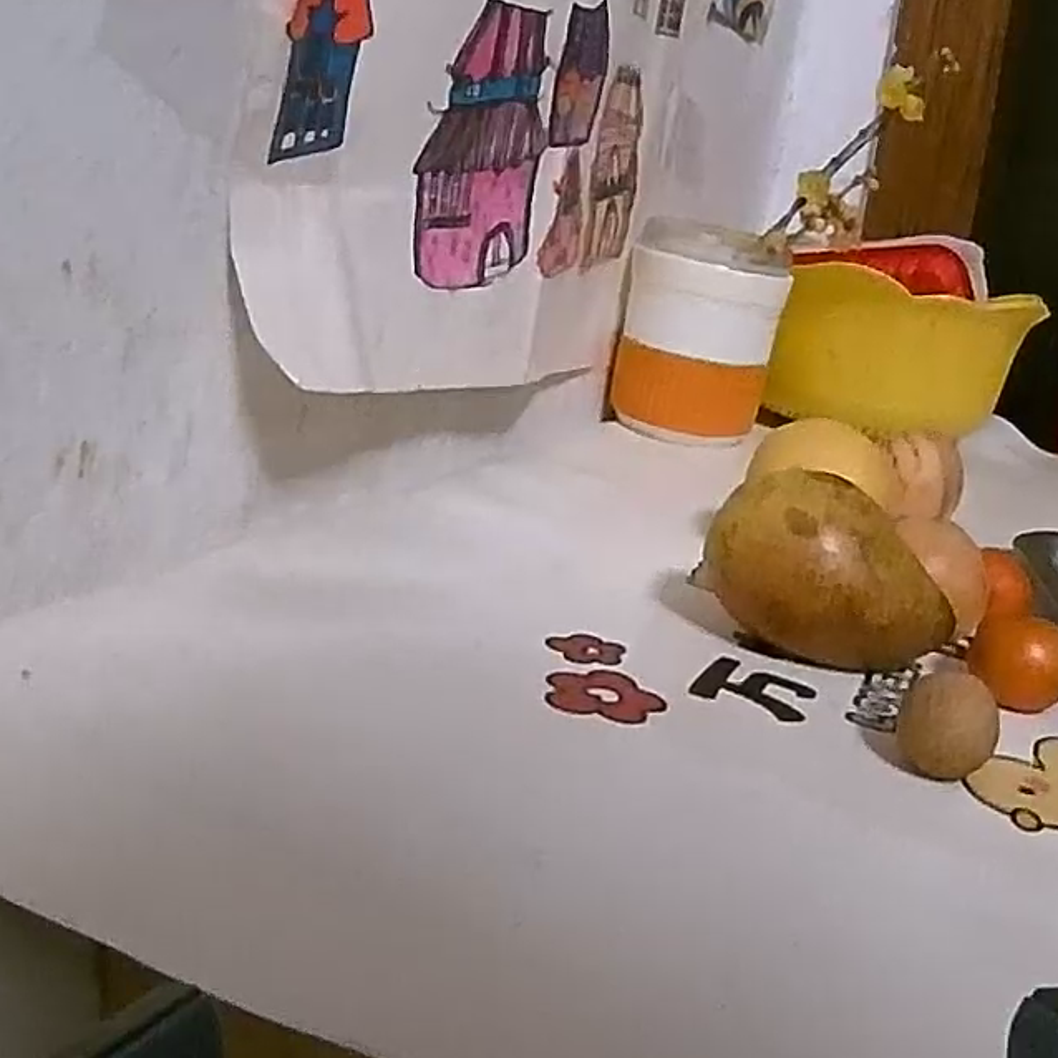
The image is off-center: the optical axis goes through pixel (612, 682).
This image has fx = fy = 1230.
Determine the vector, in cm, from the camera's origin to the brown-green mango, with components along x right, y down, z forward.
(5.9, -3.2, 34.0)

